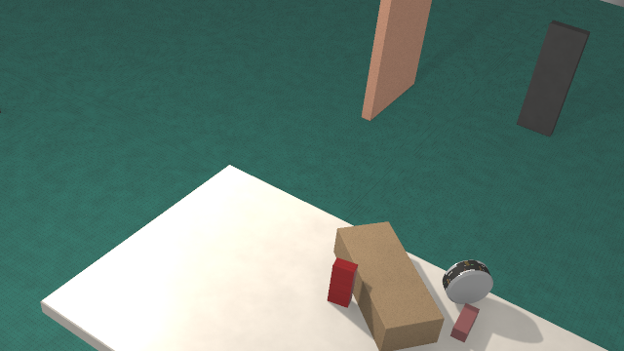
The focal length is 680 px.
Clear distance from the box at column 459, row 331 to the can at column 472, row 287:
0.5 inches
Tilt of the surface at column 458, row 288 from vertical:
0 deg
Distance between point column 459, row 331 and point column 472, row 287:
3.5 inches
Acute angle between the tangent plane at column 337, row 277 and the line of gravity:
0 deg
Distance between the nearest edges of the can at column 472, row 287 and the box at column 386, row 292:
1.8 inches
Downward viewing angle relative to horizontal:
37 deg
